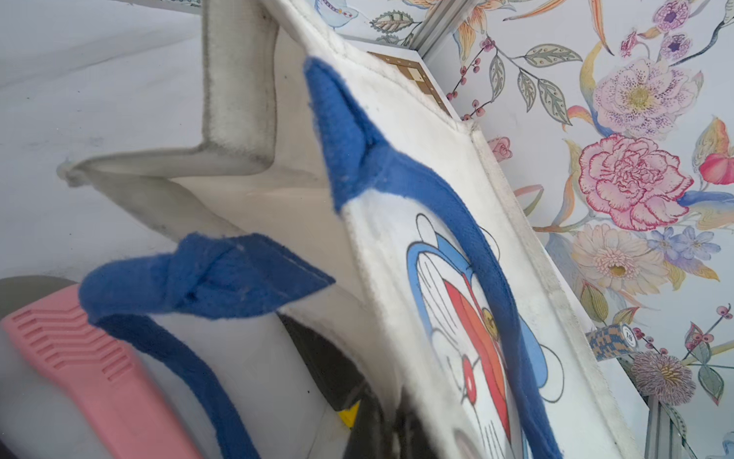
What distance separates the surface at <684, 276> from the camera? Approx. 47.0 centimeters.
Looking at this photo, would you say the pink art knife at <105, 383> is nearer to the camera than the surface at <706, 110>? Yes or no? Yes.
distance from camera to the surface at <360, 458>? Approx. 6.9 centimeters.
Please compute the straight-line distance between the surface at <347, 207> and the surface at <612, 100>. Approx. 58.7 centimeters.
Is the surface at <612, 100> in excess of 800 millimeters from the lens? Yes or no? No.
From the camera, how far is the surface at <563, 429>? Approx. 19.3 centimeters.
